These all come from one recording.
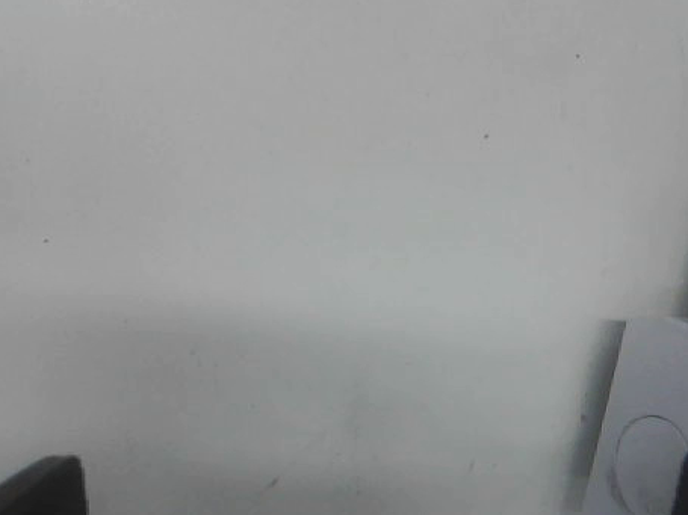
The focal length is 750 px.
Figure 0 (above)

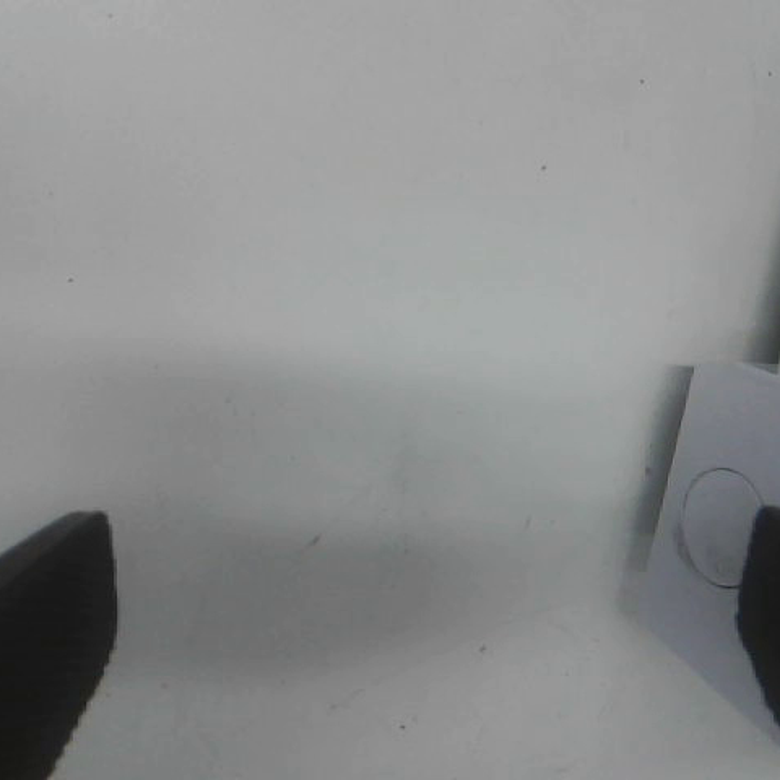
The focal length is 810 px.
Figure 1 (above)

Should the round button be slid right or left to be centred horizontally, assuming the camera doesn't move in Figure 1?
Left.
